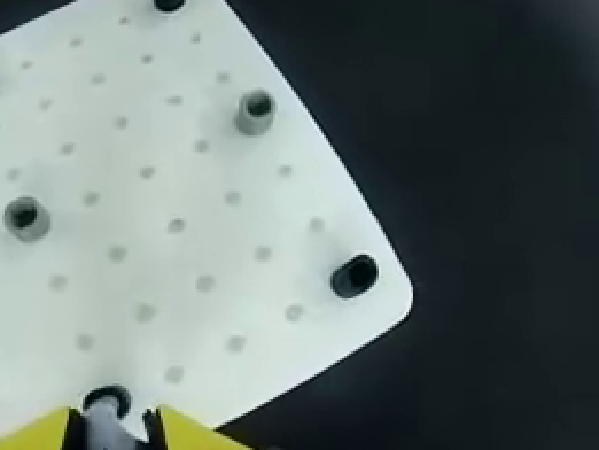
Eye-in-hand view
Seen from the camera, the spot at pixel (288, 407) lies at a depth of 0.140 m.
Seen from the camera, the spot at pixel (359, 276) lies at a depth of 0.145 m.
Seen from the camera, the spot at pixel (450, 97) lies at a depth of 0.191 m.
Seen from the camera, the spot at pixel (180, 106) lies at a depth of 0.155 m.
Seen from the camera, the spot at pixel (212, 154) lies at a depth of 0.152 m.
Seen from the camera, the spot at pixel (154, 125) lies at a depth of 0.151 m.
